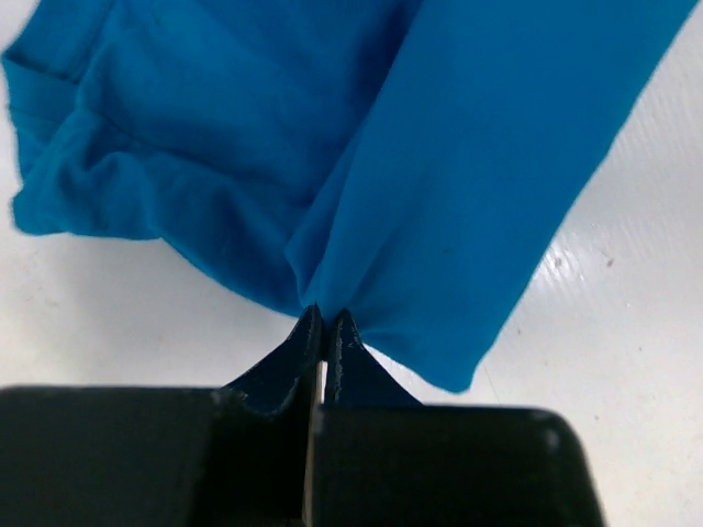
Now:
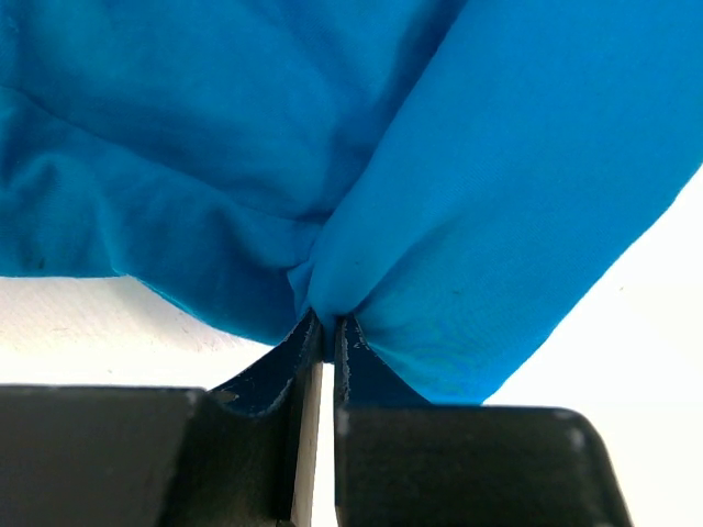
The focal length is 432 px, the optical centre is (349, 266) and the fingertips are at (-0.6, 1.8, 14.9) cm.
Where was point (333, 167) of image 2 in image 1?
[314, 156]
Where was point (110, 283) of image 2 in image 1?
[149, 243]
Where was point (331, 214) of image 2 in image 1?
[314, 199]
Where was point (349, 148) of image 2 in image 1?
[326, 141]
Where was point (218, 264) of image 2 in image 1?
[224, 233]
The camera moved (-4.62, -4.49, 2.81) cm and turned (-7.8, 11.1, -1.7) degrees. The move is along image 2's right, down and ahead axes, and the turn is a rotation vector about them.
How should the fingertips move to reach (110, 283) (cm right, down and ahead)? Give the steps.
Same point in image 1: (149, 243)
Lens distortion: small
Corrected for the turn = (149, 243) rotated by (7.8, -11.1, 1.7) degrees = (32, 168)
Disparity in y = 168 − 283 = -115 px
Pixels from centre = 168 − 266 = -98 px
Depth = (focal length × move down − pixels from centre × move ahead) ÷ disparity = (432 × (-4.49) − (-98) × 2.81) ÷ (-115) = (-1939.68 − (-275.38)) ÷ (-115) = -1664.3 ÷ (-115) = 14.5 cm
Right of the camera = (x − centre x) × depth ÷ focal length = (110 − 349) × 14.5 ÷ 432 = -8.0 cm
Down from the camera = (y − centre y) × depth ÷ focal length = (283 − 266) × 14.5 ÷ 432 = 0.6 cm
From the fingertips = (right, down, depth) − fingertips = (-8.0, 0.6, 14.5) − (-0.6, 1.8, 14.9) = (-7.4, -1.2, -0.4) cm
Between the fingers? no
